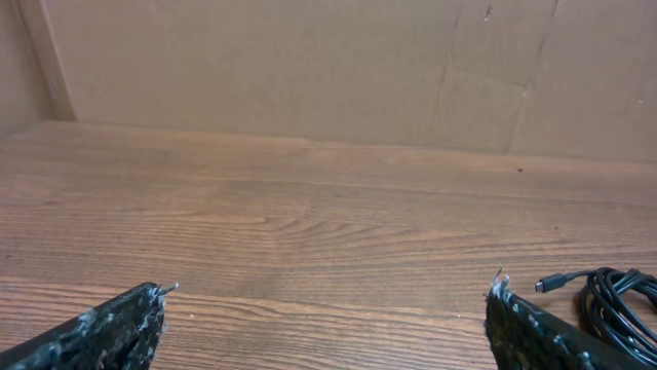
### Tell me how far into the scene the spot at (475, 163) sits, measured from the camera.
0.568m

### Tell me how far into the scene the spot at (179, 309) sits, measured from the camera.
0.286m

### Tell me how far into the scene the spot at (570, 94) sits, measured from the camera.
0.566m

### Tell me how far into the scene the spot at (17, 201) sits, measured from the camera.
0.409m

